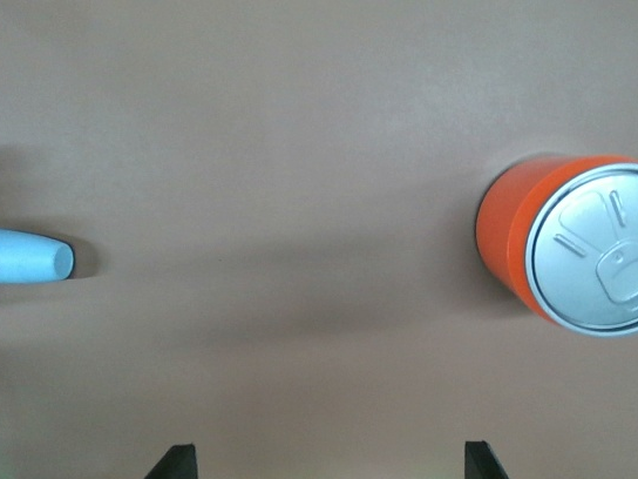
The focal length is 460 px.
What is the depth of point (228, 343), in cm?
68.6
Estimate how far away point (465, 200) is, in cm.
60.7
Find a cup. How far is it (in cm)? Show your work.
Pixel: (26, 258)
Edges: (29, 233), (29, 283)
Apparent span = 283 − 233 = 50 px
Real span ≈ 6.9 cm
Depth = focal length × real span / apparent span = 460 × 6.9 / 50 = 63.5 cm
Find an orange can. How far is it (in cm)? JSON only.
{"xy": [594, 247], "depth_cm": 41.5}
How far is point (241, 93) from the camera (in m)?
0.590
